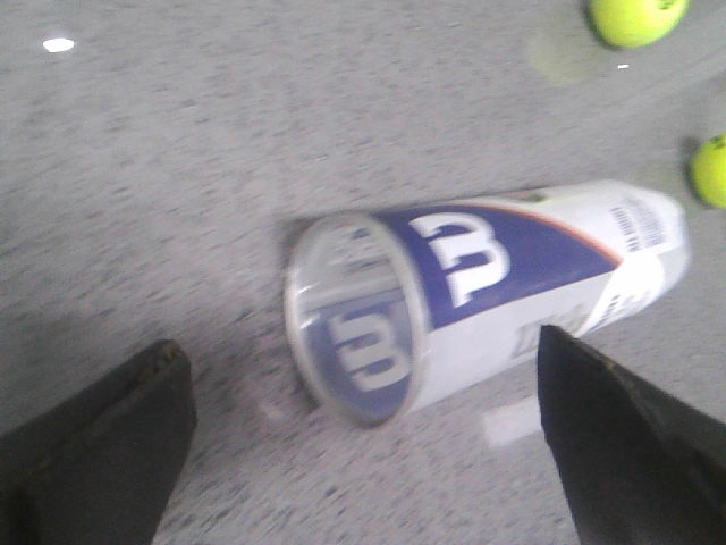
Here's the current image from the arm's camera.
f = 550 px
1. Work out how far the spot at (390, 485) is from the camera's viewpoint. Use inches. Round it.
around 9in
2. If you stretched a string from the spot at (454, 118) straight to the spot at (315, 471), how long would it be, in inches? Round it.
around 8in
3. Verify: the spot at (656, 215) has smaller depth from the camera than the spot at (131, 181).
no
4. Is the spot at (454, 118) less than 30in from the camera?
yes
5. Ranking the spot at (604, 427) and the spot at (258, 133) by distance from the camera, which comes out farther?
the spot at (258, 133)
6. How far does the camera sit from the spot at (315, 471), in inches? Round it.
around 8in
